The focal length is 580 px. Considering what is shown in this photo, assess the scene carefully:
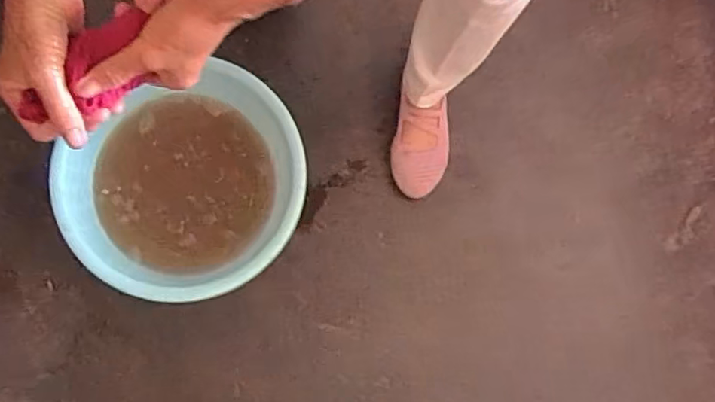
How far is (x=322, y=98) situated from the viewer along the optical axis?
3.267 feet

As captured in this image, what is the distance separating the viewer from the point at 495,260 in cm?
100.3

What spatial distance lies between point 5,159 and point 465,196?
31.62 inches

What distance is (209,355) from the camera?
886 millimetres

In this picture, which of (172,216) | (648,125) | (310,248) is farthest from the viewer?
(648,125)

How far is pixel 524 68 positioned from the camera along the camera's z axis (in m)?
1.060

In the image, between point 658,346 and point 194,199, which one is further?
point 658,346

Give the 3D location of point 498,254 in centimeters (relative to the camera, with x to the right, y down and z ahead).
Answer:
(22.5, 8.7, 100.6)

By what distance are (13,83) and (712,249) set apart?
1062mm

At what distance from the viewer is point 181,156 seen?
0.880m

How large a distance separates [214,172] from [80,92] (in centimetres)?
49.2

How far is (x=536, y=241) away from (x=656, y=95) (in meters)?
0.340

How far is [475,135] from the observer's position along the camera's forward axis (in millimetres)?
1034

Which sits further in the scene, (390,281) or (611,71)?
(611,71)

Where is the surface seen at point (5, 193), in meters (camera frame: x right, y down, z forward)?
(-0.607, -0.012, 0.917)

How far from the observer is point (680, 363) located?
99.5 cm

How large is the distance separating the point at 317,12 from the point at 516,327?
0.625 meters

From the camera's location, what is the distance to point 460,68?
854 mm

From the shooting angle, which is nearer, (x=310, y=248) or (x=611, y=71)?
(x=310, y=248)

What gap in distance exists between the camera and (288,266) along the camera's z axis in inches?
37.08

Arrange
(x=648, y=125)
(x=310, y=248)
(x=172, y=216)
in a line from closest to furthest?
(x=172, y=216) < (x=310, y=248) < (x=648, y=125)

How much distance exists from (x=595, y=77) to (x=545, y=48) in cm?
9.9

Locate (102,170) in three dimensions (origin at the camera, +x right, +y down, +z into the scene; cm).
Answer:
(-39.4, -4.7, 83.9)
